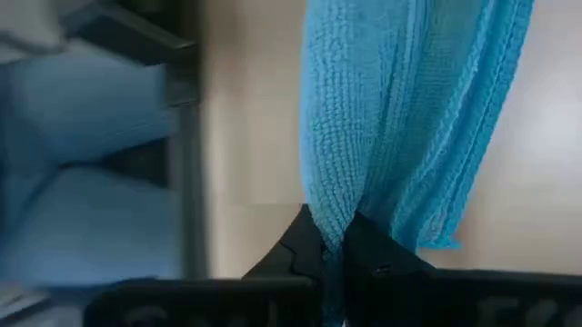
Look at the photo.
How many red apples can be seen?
None, there are no red apples in view.
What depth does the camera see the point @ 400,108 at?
Maybe 10.7 cm.
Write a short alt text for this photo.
A black gripper holds a light blue knitted fabric above a pale surface, with blurry blue items off to the left.
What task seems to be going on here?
The gripper seems to be picking up or moving a piece of fabric.
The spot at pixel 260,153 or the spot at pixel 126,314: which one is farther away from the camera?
The more distant is the spot at pixel 260,153.
